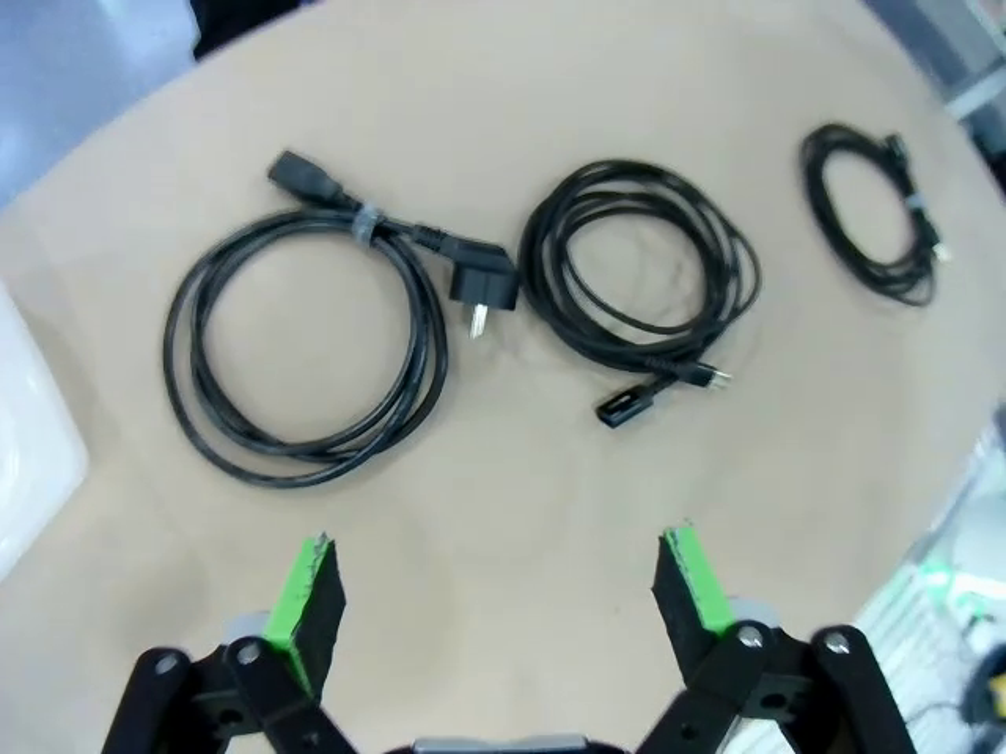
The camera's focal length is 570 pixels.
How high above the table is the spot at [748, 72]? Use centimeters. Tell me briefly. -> Its height is 0 cm.
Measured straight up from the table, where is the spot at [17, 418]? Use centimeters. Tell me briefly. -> It's 2 cm up.
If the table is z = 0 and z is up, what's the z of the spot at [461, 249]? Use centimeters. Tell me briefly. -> Its height is 3 cm.
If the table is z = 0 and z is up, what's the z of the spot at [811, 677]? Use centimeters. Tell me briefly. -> It's 23 cm up.
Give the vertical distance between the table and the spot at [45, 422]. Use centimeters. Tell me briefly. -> Its height is 2 cm.
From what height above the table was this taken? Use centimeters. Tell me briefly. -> It's 31 cm up.
